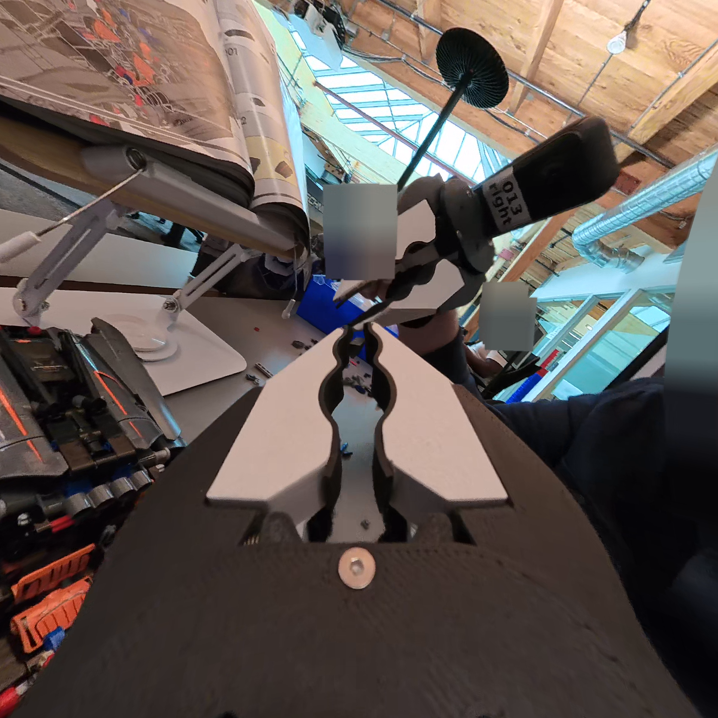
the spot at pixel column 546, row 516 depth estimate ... 6.0 cm
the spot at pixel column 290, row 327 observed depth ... 63.2 cm
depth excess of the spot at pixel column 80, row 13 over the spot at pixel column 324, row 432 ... 6.6 cm
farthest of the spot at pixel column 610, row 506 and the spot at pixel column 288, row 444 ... the spot at pixel column 610, row 506
